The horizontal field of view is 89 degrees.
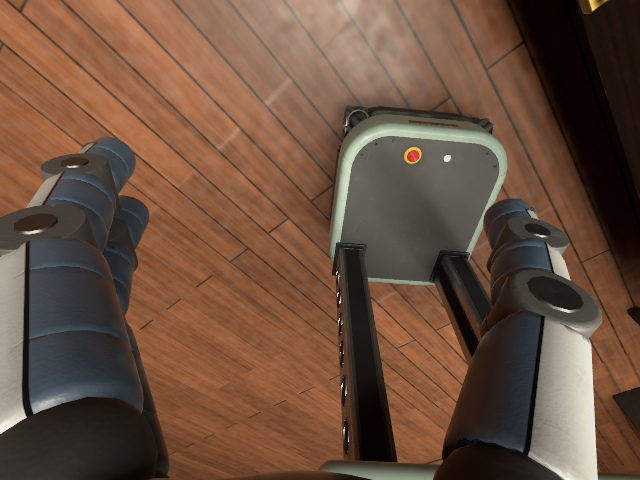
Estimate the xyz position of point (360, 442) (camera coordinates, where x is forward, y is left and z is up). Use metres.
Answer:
(0.592, -0.073, -0.366)

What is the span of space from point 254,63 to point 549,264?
43.60 inches

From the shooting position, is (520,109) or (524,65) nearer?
(524,65)

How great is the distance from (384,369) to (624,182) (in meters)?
1.423

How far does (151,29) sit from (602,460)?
3985mm

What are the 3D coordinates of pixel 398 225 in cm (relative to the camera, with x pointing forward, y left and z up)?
(104.2, -24.9, 4.6)

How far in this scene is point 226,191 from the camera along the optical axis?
4.155ft

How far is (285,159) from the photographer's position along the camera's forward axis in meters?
1.190

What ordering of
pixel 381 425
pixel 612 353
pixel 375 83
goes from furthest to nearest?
pixel 612 353 → pixel 375 83 → pixel 381 425

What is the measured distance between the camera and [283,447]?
252.5cm

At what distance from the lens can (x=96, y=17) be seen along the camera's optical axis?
37.32 inches

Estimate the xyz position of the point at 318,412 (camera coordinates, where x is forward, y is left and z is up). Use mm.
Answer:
(2218, 10, -1167)

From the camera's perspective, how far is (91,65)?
1019mm

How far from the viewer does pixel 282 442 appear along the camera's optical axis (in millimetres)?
2477

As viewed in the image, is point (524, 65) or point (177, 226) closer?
point (524, 65)

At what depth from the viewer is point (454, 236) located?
3.491ft

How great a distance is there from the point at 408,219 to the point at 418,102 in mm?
391

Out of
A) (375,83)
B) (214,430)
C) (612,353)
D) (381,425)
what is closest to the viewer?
(381,425)

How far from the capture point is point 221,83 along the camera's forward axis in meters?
1.046

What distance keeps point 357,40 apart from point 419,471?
1.049 m

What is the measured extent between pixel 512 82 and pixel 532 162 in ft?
1.018

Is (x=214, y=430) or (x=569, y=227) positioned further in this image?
(x=214, y=430)

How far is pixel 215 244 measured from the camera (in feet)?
4.637
